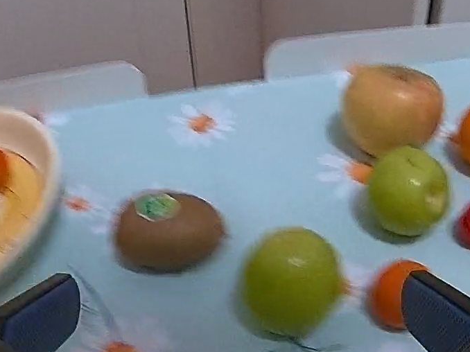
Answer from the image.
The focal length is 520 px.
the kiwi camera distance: 28 cm
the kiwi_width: 6 cm
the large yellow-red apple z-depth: 33 cm
